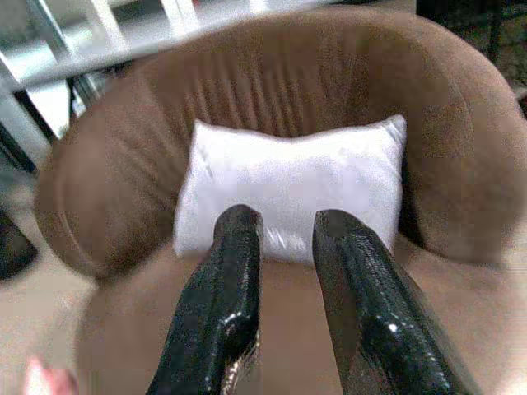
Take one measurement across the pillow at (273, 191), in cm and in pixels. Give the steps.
Actual size ≈ 38.5 cm
Edge pixels: (180, 194), (401, 188)
Size in the image = √((401 - 180)² + (194 - 188)²) = 221 px
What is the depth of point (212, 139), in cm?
62.5
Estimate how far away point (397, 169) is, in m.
0.491
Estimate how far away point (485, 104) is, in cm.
44.1
